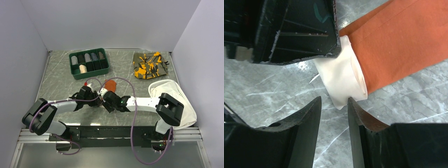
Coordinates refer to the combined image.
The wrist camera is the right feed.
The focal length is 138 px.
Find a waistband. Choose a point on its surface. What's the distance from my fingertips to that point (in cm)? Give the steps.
Where the fingertips would meet: at (333, 100), depth ~ 14.9 cm
Waistband: at (339, 77), depth ~ 15.1 cm
Forward = object depth - fingertip depth = 15.1 - 14.9 = 0.2 cm
Right of the fingertips ~ 0.6 cm
Down from the fingertips ~ -2.5 cm
Distance = sqrt(forward**2 + right**2 + down**2) = sqrt(0.2**2 + 0.6**2 + (-2.5)**2) = 2.6 cm
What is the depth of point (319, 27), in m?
0.10
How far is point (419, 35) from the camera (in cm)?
15.0
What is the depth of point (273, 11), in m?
0.07
